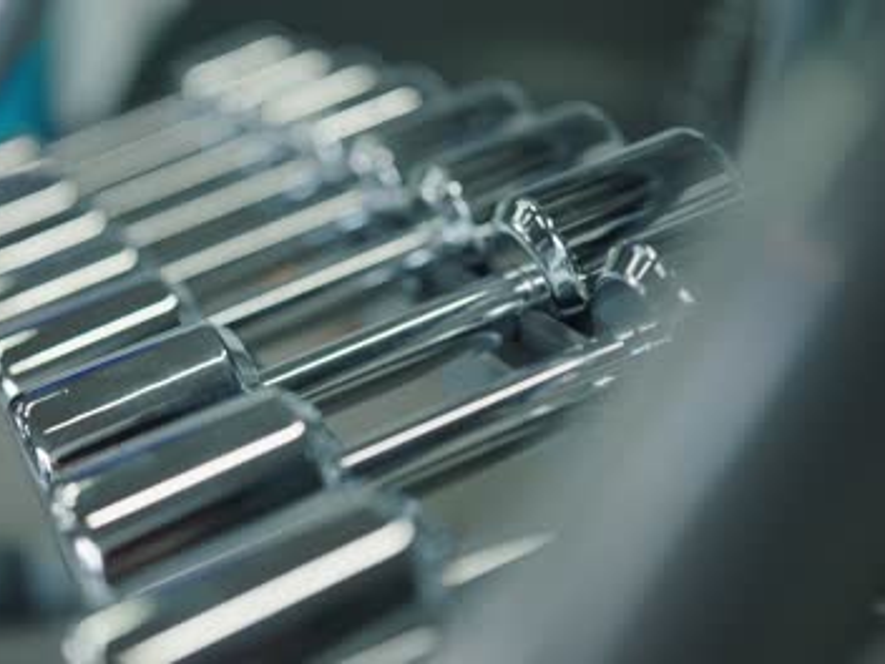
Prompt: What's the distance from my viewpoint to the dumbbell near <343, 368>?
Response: It's about 78.5cm away.

